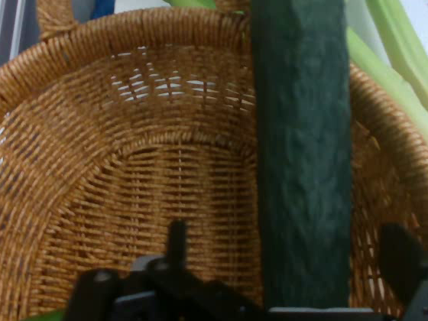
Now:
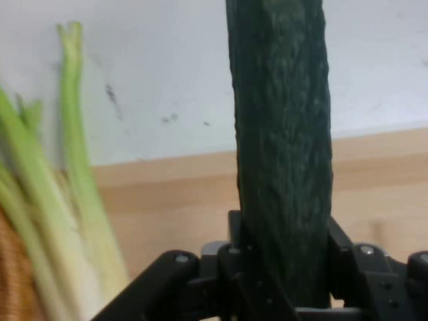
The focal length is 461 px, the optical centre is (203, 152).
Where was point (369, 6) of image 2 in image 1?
out of view
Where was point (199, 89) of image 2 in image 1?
out of view
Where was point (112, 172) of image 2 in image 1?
out of view
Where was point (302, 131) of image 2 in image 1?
moved
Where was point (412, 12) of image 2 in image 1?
out of view
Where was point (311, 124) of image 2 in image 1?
moved
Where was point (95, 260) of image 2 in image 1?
out of view
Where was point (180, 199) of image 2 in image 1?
out of view
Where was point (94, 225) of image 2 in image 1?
out of view
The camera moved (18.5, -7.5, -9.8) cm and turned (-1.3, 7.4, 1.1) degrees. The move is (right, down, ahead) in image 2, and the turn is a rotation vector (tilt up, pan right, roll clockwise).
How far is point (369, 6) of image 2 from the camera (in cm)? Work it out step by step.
Same point in image 1: out of view, so can't triangulate
Estimated depth: about 42.3 cm
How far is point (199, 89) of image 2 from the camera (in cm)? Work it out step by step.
Same point in image 1: out of view, so can't triangulate
Estimated depth: about 42.3 cm
